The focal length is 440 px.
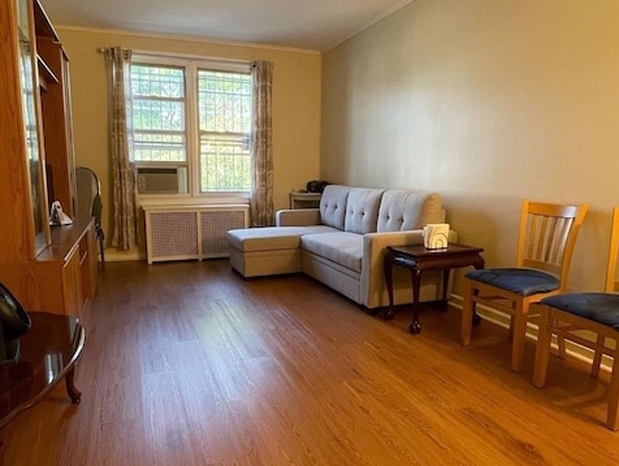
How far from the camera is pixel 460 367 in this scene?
8.13 feet

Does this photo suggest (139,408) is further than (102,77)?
No

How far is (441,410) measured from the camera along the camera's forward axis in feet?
6.65

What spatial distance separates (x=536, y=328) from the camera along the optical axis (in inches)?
115

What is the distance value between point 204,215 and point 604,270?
3.94m

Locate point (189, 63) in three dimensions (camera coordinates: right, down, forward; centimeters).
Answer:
(-141, -198, 521)

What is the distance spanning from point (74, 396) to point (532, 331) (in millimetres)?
2704

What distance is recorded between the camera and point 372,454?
1697mm

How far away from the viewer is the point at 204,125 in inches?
213

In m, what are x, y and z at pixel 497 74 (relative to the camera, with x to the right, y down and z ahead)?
(1.28, -1.08, 3.14)

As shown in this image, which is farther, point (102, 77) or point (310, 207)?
point (310, 207)

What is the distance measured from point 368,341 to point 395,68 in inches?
106

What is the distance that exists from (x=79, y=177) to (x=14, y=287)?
2931 millimetres

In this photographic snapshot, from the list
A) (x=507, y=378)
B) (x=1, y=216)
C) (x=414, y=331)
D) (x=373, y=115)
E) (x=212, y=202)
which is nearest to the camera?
(x=1, y=216)

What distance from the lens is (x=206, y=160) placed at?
5463 millimetres

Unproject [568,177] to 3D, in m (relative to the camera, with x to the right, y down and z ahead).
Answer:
(1.51, -0.32, 2.67)

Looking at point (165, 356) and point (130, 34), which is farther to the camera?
point (130, 34)

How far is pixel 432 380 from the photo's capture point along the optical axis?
2.31m

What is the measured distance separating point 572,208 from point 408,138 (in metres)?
1.86

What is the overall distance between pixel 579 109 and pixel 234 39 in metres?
3.89

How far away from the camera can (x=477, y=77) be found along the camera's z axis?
130 inches

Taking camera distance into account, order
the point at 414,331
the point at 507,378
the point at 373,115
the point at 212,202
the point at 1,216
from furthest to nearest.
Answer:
the point at 212,202, the point at 373,115, the point at 414,331, the point at 507,378, the point at 1,216

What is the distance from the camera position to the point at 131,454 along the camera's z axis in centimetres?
165
